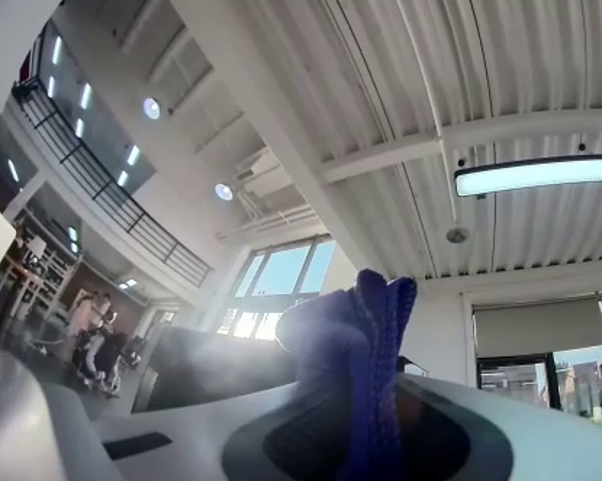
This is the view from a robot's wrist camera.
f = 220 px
Prompt: How far into the scene is point (506, 183), counting from the camera in metres? Return JSON.
Response: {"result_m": 1.04}

Prompt: Which one is closer up, point (547, 219) or point (187, 164)? Return JSON.
Response: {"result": "point (547, 219)"}

Prompt: How far does point (266, 190) sit from point (547, 219) in metres? Return JSON.
Response: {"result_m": 5.90}

Prompt: i need the depth for point (283, 155)
Measure in metres. Return JSON.
Response: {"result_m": 1.76}

Prompt: Estimate how far from the lens point (551, 267) is. Measure in metres. Return JSON.
Response: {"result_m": 1.56}

Prompt: Seen from the camera, which is farther off, point (276, 296) or point (266, 190)? Return JSON.
Response: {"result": "point (266, 190)"}

Prompt: Calculate the distance from point (283, 155) to point (187, 164). Measure in metres. Return JSON.
Response: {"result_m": 6.02}

